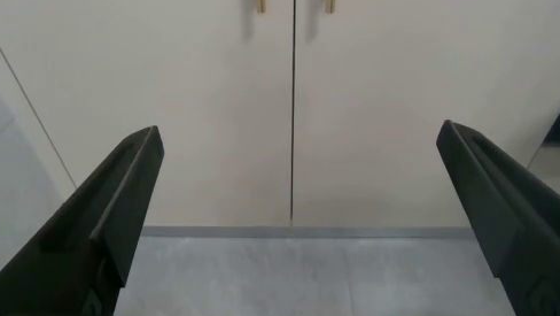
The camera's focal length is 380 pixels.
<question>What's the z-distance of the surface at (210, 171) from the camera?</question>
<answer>It's 619 millimeters away.</answer>
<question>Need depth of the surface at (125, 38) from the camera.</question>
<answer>Somewhere near 454 millimeters.</answer>
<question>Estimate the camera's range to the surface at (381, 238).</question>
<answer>About 822 millimeters from the camera.</answer>
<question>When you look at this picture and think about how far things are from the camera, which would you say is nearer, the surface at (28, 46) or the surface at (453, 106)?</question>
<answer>The nearer one is the surface at (28, 46).</answer>
